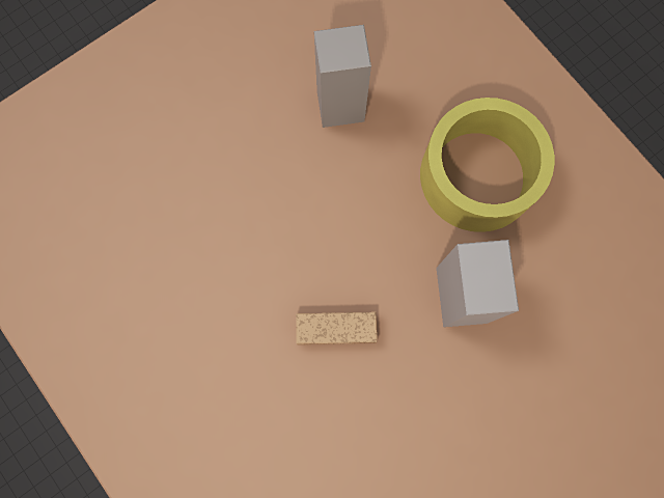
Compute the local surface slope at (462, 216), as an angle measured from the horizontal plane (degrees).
90
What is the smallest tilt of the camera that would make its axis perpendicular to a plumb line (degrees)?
78
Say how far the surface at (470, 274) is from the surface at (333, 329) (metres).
0.122
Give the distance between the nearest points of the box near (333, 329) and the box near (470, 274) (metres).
0.053
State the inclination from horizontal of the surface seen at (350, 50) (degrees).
0
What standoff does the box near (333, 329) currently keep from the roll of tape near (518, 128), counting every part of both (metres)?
0.096
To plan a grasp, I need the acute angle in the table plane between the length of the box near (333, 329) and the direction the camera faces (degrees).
89
